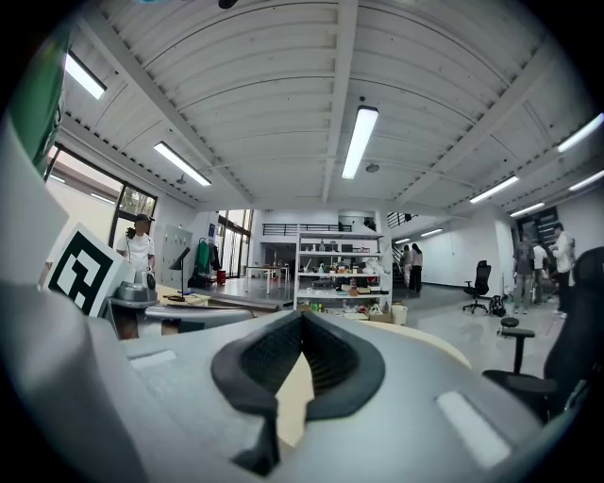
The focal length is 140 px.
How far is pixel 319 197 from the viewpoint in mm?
3491

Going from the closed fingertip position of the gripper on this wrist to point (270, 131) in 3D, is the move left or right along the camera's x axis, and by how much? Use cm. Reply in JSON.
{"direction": "left", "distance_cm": 44.1}

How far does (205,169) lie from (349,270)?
3.445 metres

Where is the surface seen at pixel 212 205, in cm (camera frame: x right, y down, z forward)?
(-264.5, -100.9, 365.5)

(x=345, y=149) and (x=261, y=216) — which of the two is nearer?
(x=345, y=149)

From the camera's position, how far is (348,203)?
11.175 ft

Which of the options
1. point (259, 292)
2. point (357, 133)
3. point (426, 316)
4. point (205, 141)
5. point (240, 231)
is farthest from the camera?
point (240, 231)

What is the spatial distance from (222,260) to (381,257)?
5268 mm

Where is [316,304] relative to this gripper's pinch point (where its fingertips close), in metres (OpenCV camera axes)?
(0.266, 1.236, 2.566)

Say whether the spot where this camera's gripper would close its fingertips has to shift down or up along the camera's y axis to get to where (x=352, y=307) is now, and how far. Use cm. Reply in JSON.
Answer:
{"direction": "down", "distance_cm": 141.2}

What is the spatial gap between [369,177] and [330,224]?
258.2cm

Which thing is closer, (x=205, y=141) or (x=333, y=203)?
(x=205, y=141)

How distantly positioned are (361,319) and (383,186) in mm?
2747

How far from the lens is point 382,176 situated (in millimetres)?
2452

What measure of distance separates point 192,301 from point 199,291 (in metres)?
2.850

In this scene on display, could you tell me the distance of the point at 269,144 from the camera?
185.7cm

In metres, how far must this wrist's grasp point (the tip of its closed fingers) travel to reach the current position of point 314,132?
2.140

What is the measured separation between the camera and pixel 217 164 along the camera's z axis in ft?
6.779

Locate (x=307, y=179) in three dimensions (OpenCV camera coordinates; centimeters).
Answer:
(7.3, -123.8, 278.2)

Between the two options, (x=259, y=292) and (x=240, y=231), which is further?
(x=240, y=231)

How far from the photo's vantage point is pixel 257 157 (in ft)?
6.937

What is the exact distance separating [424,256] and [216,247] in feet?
24.973

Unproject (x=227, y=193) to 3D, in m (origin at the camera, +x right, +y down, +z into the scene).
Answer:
(-1.982, -1.204, 3.356)

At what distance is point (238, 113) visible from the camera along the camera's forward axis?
4.218 feet

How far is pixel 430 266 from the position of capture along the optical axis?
4.284 meters

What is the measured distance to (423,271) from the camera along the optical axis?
15.048 ft

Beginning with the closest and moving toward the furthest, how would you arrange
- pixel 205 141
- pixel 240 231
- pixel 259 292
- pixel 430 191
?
pixel 205 141, pixel 430 191, pixel 259 292, pixel 240 231
